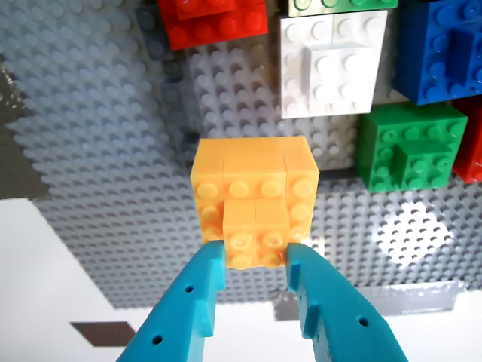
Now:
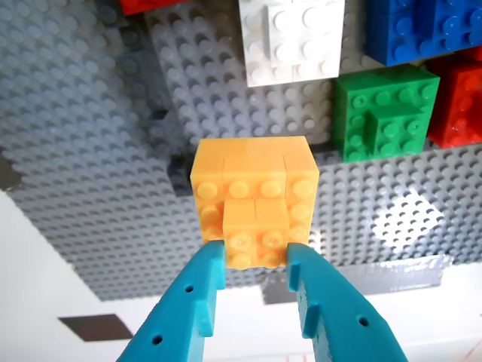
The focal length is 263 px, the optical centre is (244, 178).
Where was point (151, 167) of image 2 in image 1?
[176, 184]
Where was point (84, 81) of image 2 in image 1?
[121, 102]
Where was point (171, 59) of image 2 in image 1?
[205, 85]
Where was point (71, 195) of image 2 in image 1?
[95, 207]
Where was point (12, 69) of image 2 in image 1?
[50, 87]
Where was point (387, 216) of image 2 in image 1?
[405, 240]
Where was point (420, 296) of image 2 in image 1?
[431, 319]
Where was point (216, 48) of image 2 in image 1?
[249, 78]
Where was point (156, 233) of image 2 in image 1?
[174, 246]
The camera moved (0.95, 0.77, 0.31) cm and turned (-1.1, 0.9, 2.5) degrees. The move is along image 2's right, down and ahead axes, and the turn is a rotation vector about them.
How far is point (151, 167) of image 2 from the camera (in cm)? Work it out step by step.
In image 1: (176, 184)
Lens distortion: small
With the camera's turn undone = (176, 184) rotated by (1.1, -0.9, -2.5) degrees = (172, 182)
Shift in x = 172 - 151 = 21 px
Pixels from centre = 172 - 244 = -72 px
Depth = (focal length * move right - pixels from centre * move ahead) / shift = (263 * 0.95 - (-72) * 0.31) / 21 = (249.85 - (-22.32)) / 21 = 272.17 / 21 = 13.0 cm
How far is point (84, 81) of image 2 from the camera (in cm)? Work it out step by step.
In image 1: (121, 102)
Lens distortion: small
With the camera's turn undone = (121, 102) rotated by (1.1, -0.9, -2.5) degrees = (112, 102)
Shift in x = 112 - 84 = 28 px
Pixels from centre = 112 - 244 = -132 px
Depth = (focal length * move right - pixels from centre * move ahead) / shift = (263 * 0.95 - (-132) * 0.31) / 28 = (249.85 - (-40.92)) / 28 = 290.77 / 28 = 10.4 cm
